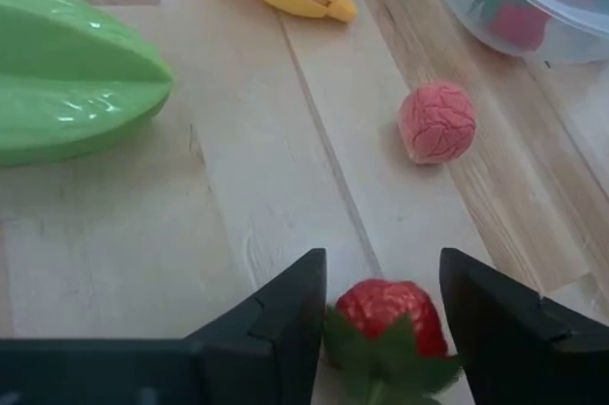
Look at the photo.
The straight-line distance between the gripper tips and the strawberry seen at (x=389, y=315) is 0.7 in.
